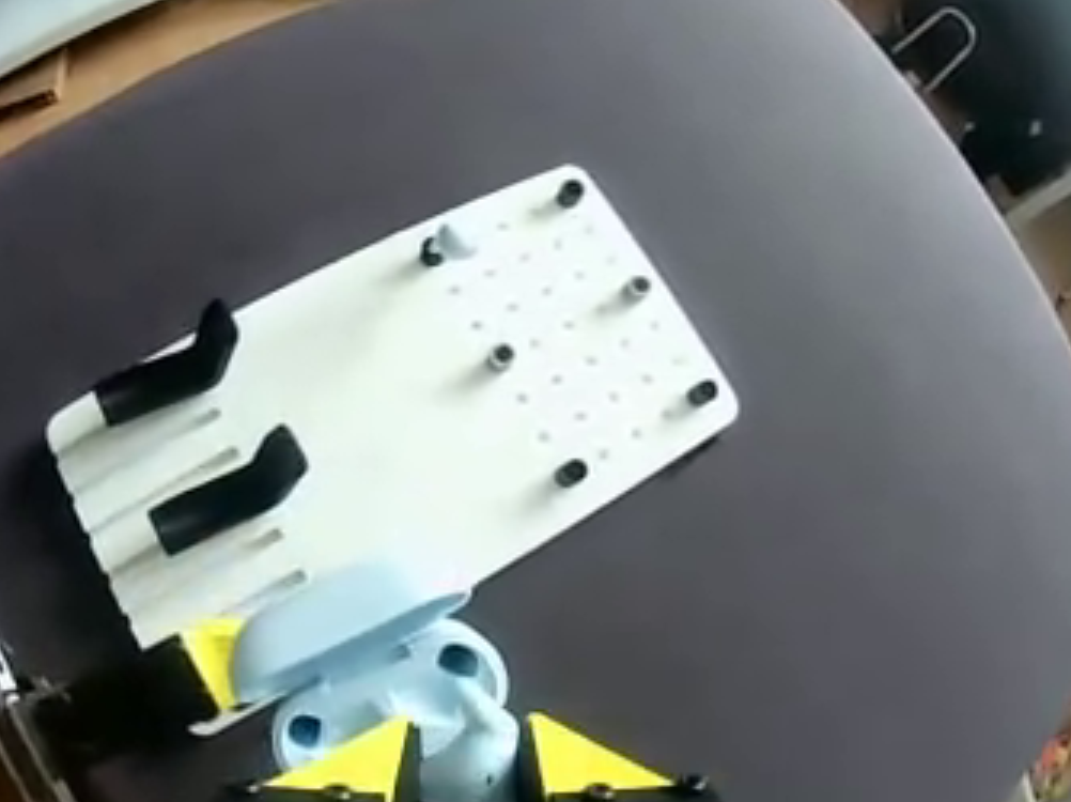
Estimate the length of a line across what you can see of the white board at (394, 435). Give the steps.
Physical size ~ 15.8 cm
Edge pixels: (313, 273), (470, 586)
Size in pixels = sqrt((470 - 313)**2 + (586 - 273)**2) = 350 px
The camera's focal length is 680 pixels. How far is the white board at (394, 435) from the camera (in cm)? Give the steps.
Distance from the camera = focal length * physical size / size in pixels = 680 * 15.8 / 350 = 30.7 cm
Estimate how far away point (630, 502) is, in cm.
31.3
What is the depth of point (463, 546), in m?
0.288
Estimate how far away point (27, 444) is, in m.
0.266
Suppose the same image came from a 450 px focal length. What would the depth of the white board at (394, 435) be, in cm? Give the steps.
Distance from the camera = focal length * physical size / size in pixels = 450 * 15.8 / 350 = 20.3 cm
